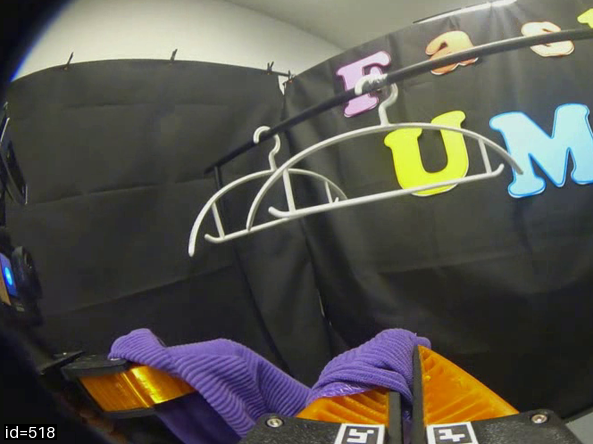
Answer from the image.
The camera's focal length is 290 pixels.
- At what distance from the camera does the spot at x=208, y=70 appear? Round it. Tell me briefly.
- Maybe 116 cm.
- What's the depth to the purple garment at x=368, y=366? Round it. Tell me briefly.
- Approximately 11 cm.
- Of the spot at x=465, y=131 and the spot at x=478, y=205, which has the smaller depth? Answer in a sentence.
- The spot at x=465, y=131 is in front.
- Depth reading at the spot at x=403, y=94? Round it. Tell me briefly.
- Somewhere near 96 cm.
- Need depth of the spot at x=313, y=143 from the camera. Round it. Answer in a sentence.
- The camera is 123 cm from the spot at x=313, y=143.
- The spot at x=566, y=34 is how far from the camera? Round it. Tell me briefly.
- Roughly 14 cm from the viewpoint.
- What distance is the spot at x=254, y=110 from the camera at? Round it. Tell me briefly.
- Approximately 128 cm.
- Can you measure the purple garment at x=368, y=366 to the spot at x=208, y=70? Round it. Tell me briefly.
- Around 145 cm, point to point.
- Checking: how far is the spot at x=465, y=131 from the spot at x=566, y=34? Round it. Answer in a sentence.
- They're about 21 cm apart.
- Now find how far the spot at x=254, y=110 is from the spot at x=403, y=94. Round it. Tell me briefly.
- Just about 69 cm.
